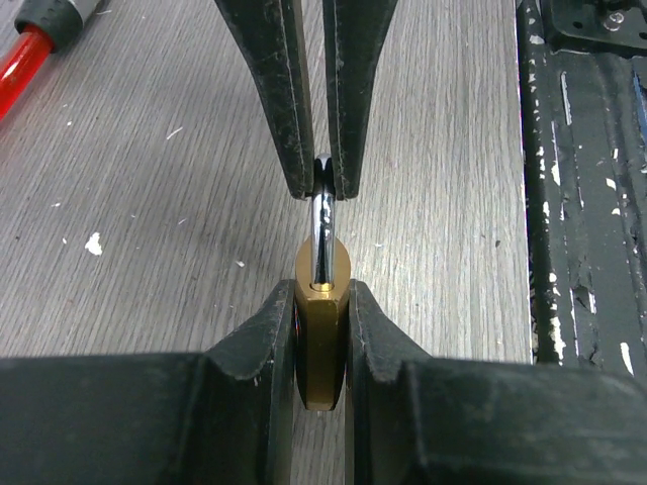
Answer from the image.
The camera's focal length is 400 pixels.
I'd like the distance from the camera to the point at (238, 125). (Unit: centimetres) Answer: 19.8 cm, roughly.
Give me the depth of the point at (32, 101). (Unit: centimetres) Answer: The point at (32, 101) sits about 19.4 cm away.
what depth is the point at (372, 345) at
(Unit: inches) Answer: About 3.4 in.
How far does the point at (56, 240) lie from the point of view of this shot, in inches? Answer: I'd estimate 6.6 in.
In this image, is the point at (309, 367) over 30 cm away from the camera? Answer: no
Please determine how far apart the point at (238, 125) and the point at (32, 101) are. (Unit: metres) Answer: Roughly 0.102 m in a straight line.
